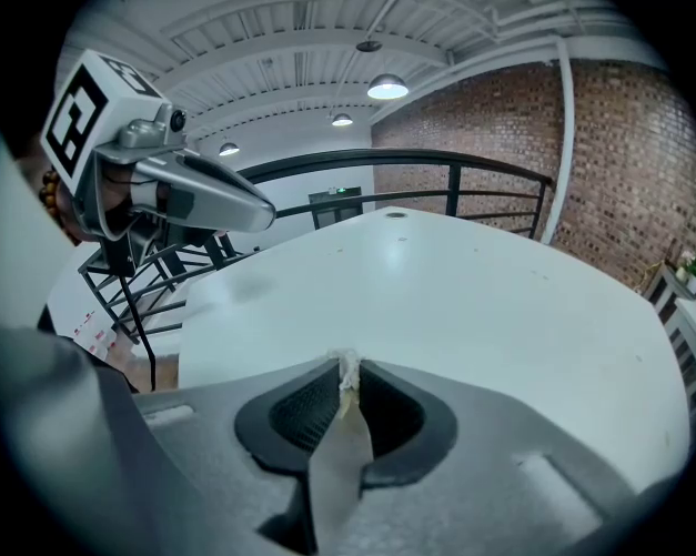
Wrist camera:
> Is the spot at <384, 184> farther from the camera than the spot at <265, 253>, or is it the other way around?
the spot at <384, 184>
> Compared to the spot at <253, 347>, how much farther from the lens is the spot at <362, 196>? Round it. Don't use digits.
sixty-four centimetres
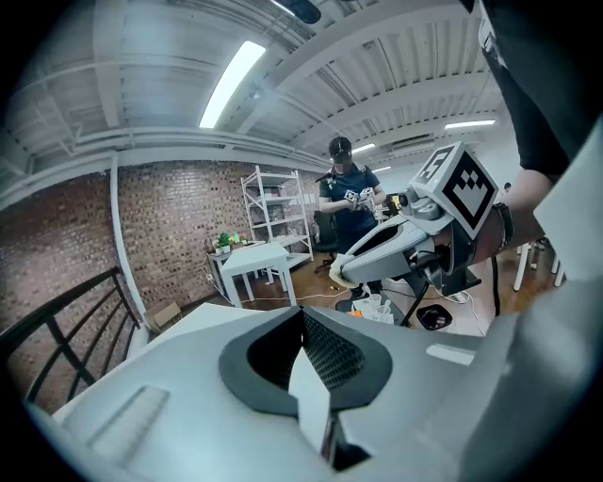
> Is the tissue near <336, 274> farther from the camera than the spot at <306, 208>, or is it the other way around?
the spot at <306, 208>
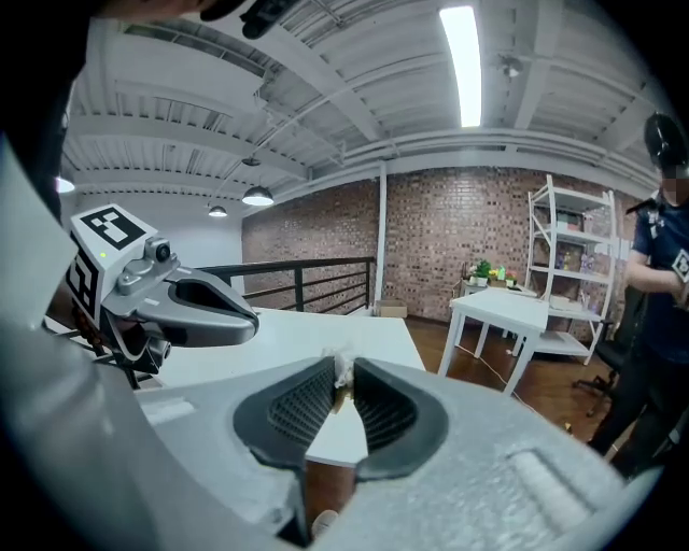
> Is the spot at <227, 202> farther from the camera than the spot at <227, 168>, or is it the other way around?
the spot at <227, 202>
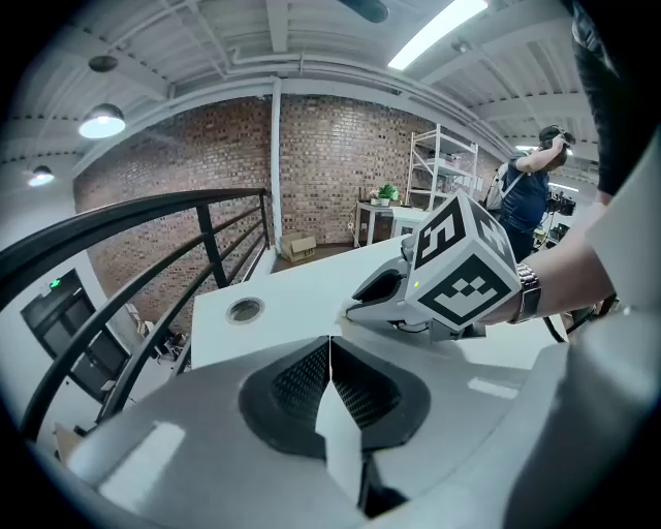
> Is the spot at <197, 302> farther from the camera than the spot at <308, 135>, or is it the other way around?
the spot at <308, 135>
